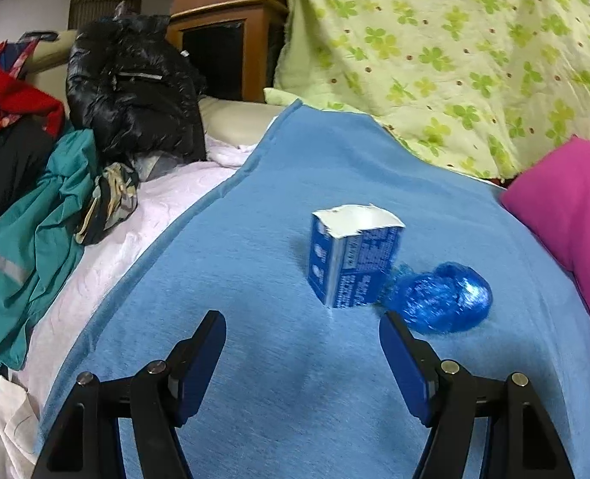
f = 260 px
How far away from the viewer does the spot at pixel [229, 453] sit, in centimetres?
The depth is 13 centimetres.
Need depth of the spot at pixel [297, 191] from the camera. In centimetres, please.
The spot at pixel [297, 191] sits about 42 centimetres away.
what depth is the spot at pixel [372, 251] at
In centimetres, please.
20 centimetres from the camera.
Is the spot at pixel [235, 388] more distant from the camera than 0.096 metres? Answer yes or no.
Yes.
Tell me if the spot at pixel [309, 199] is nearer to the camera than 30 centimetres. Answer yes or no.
No.
